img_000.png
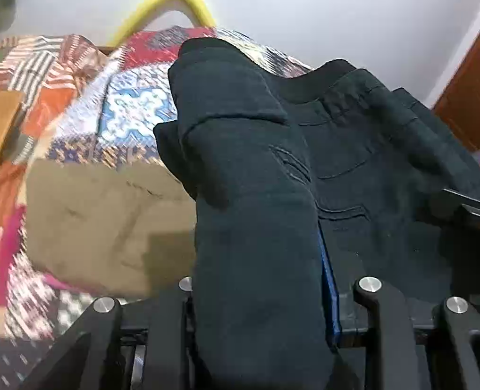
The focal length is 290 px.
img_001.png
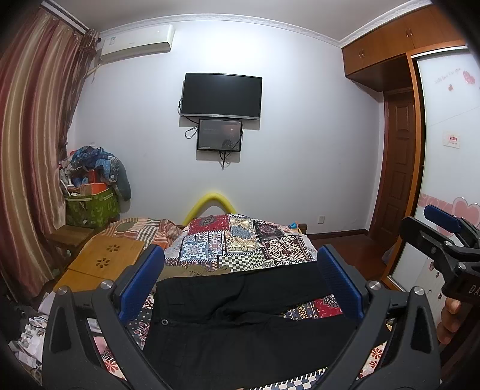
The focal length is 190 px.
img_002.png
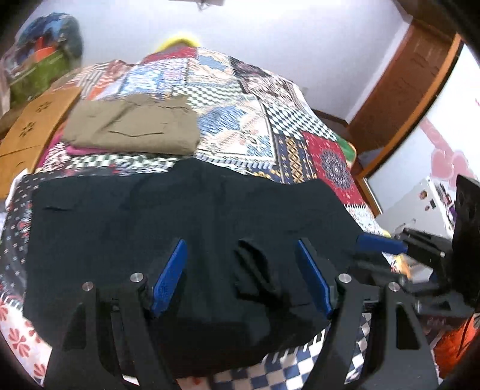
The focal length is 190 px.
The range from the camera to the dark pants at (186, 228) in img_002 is 0.177m.
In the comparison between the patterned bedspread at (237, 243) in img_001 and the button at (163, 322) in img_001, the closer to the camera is the button.
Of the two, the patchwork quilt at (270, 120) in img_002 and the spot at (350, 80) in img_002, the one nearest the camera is the patchwork quilt at (270, 120) in img_002.
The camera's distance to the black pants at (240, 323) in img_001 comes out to 0.389m.
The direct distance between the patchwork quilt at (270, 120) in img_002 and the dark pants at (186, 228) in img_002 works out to 0.305m.
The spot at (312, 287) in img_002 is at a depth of 0.078m.
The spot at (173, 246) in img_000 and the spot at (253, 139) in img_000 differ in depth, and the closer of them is the spot at (253, 139) in img_000.
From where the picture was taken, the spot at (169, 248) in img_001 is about 0.856m away.
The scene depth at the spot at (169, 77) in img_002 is 0.469m.
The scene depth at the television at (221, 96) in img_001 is 1.508m.
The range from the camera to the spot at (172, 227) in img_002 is 0.176m.
